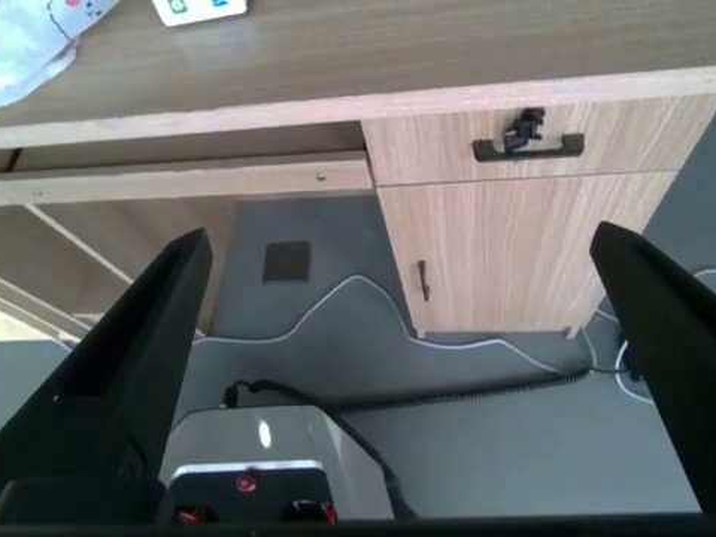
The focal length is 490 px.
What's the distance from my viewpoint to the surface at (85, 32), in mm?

I'd estimate 568 mm.

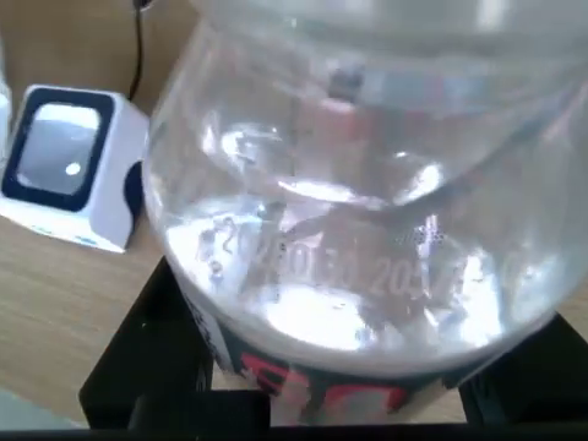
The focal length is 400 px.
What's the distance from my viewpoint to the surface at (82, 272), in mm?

I'd estimate 326 mm.

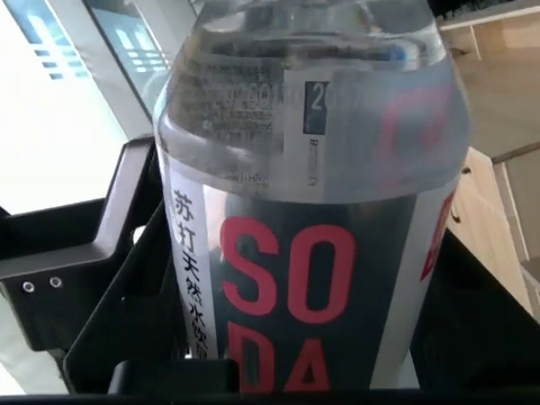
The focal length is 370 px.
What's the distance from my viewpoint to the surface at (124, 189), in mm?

I'd estimate 225 mm.

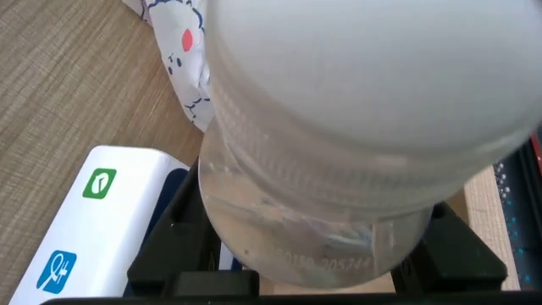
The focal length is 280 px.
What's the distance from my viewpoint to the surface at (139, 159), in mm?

I'd estimate 159 mm.

